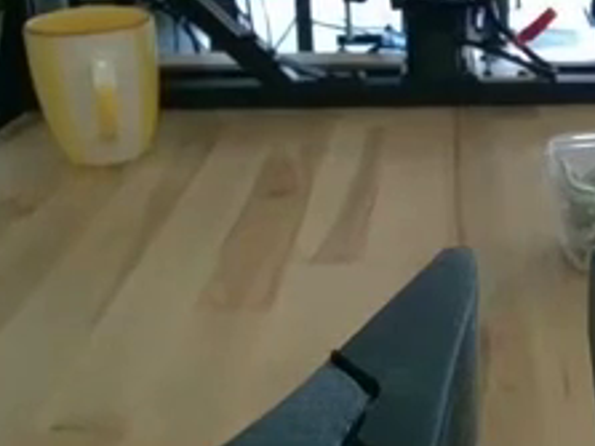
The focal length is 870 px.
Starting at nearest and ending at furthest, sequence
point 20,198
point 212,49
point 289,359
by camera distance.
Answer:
1. point 289,359
2. point 20,198
3. point 212,49

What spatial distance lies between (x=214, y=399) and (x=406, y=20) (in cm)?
43.4

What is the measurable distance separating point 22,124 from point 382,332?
741 mm

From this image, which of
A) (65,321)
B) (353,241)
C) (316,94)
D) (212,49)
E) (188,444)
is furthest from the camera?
(212,49)

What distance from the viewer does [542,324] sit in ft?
1.398

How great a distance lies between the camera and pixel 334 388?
0.238ft

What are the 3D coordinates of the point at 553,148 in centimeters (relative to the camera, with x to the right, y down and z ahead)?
(14.6, -4.2, 48.2)

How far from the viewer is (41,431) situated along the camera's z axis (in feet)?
1.305

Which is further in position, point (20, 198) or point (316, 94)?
point (316, 94)

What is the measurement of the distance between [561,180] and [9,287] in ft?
1.008

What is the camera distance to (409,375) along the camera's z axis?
0.073 m

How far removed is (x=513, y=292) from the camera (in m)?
0.458

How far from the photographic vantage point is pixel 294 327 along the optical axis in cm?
45.2

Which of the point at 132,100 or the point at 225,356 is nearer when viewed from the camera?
the point at 225,356

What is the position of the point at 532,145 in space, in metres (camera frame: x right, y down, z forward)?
(0.179, -0.059, 0.648)

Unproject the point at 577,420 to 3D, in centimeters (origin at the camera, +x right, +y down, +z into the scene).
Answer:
(11.8, 8.3, 35.9)

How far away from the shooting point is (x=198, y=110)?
77.9 centimetres

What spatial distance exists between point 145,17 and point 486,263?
32.9 centimetres

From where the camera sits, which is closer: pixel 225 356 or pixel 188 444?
pixel 188 444

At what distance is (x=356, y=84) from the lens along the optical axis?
0.753 m

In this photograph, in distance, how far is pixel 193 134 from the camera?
0.722 metres

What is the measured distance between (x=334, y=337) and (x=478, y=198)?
0.180 meters

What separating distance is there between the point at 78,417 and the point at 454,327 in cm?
34.6
